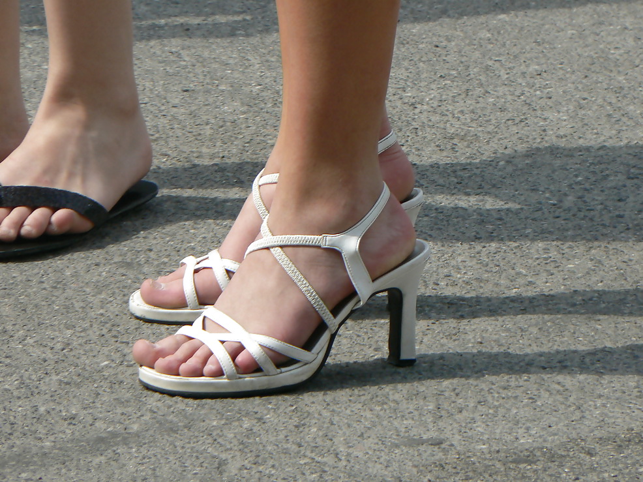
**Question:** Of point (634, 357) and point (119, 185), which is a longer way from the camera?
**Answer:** point (119, 185)

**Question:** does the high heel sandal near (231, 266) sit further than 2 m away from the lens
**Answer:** no

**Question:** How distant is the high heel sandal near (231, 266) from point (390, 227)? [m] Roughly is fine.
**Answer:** 0.14

